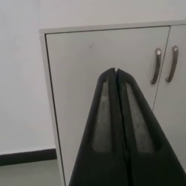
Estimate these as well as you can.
- Now find how far the cabinet located at (104, 61) is from the spot at pixel (46, 163).
- Around 78.4cm.
- What's the range from the camera to the cabinet located at (104, 61)?
- Around 51.8cm.
- Determine whether the spot at pixel (160, 10) is positioned at a distance of less than 30cm from the camera. (Y/N)
- N.
- i need the depth for the spot at pixel (57, 166)
- Around 114.4cm.
- Compare the depth of the spot at pixel (15, 90) and the spot at pixel (180, 24); which is closer to the camera?
- The spot at pixel (180, 24).
- The spot at pixel (46, 163): less than 62cm from camera? (Y/N)
- N.
- What's the range from the camera to the spot at pixel (64, 131)?
- Around 62.8cm.
